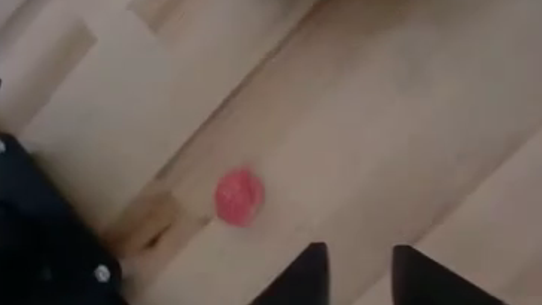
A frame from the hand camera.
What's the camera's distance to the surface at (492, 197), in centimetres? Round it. I'd estimate 25 centimetres.
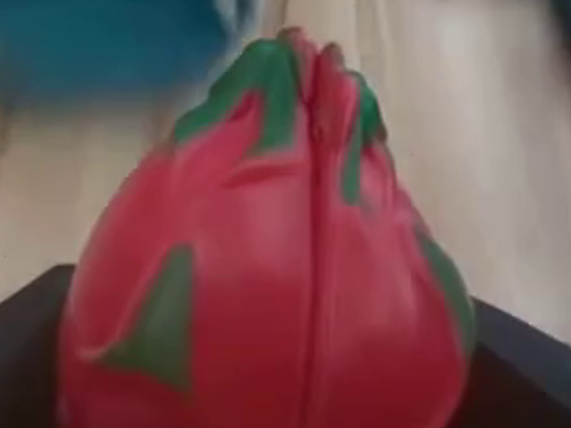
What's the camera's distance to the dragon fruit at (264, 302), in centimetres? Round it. I'd estimate 7 centimetres.
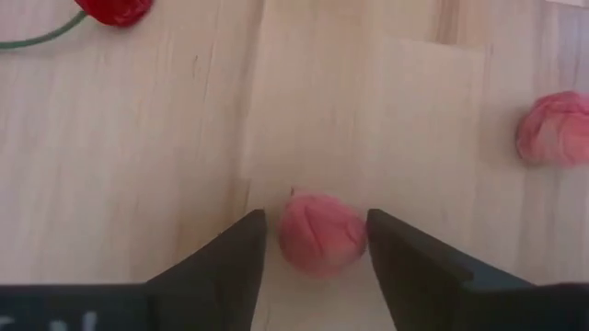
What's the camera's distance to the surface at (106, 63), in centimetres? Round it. I'd estimate 11 centimetres.
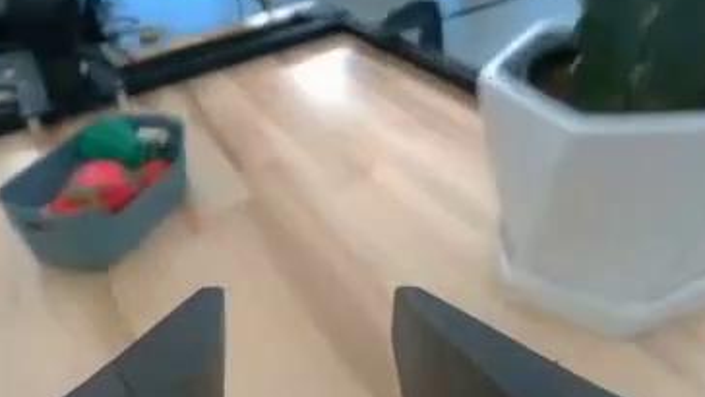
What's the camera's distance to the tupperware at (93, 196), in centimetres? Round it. I'd estimate 47 centimetres.
